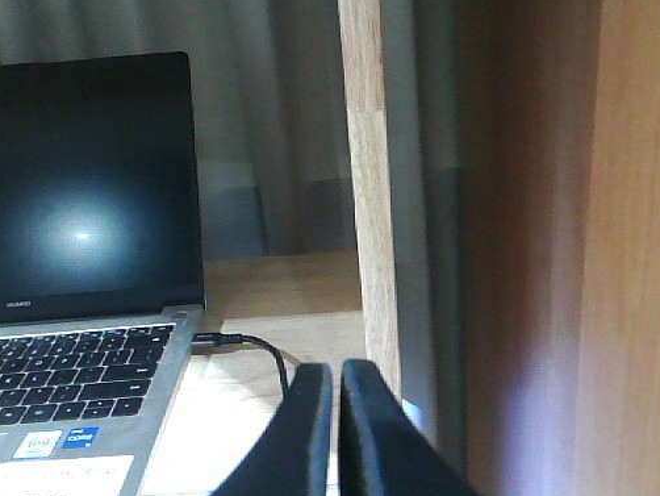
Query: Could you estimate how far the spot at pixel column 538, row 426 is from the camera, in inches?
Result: 21.9
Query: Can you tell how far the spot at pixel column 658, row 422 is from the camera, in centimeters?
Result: 32.5
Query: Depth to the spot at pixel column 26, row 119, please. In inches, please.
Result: 21.5
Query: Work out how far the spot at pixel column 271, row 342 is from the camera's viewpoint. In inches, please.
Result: 19.1
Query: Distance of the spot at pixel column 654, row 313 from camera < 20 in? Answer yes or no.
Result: Yes.
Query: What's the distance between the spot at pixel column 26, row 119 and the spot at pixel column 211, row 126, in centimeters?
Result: 18.8
